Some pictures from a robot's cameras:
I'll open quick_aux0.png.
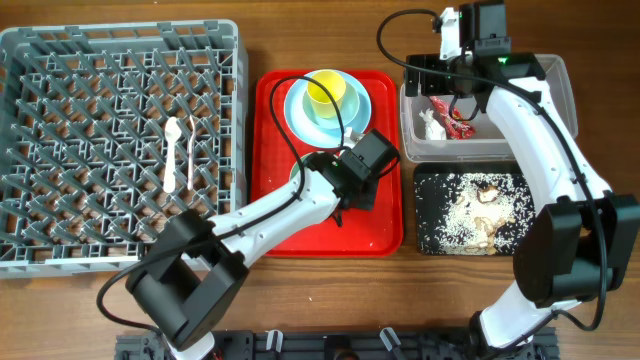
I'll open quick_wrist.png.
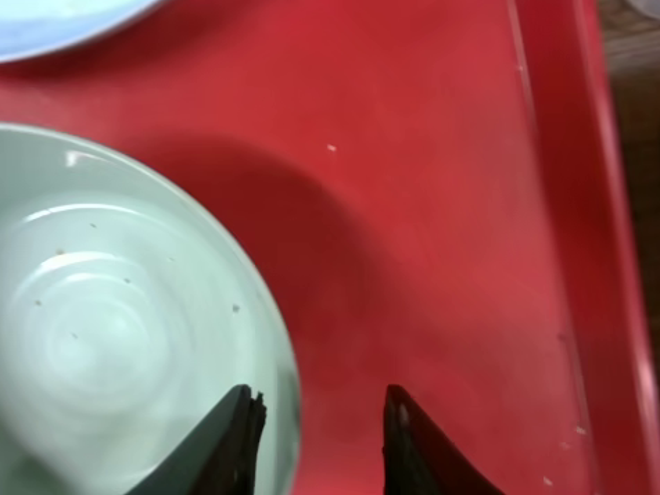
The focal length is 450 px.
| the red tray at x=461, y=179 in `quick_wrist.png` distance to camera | 141 mm |
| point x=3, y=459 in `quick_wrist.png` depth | 129 mm |
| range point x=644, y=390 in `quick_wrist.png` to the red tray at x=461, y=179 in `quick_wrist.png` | 87 mm |
